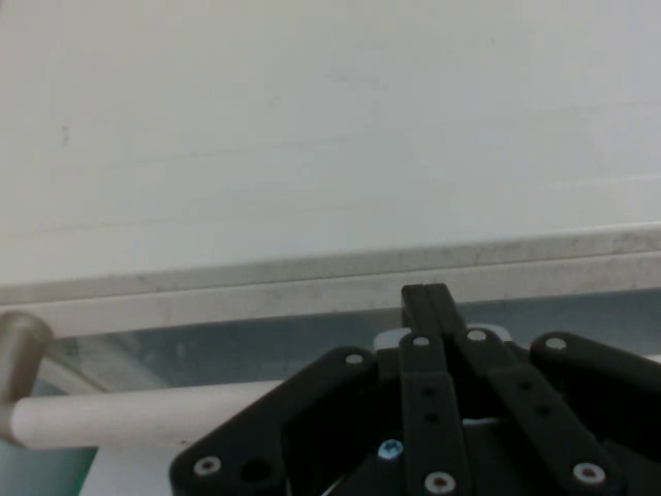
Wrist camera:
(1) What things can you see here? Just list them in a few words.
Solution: White panel, pale rounded bar, gripper with screws
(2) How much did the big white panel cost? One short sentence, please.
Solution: The photo can't tell me what the panel cost.
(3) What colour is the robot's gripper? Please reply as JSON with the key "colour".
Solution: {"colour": "black"}
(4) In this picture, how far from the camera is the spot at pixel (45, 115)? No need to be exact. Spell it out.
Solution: twenty-eight centimetres
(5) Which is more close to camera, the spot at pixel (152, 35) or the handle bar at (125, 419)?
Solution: the handle bar at (125, 419)
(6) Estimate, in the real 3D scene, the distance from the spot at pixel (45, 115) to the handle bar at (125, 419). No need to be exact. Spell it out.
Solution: fourteen centimetres
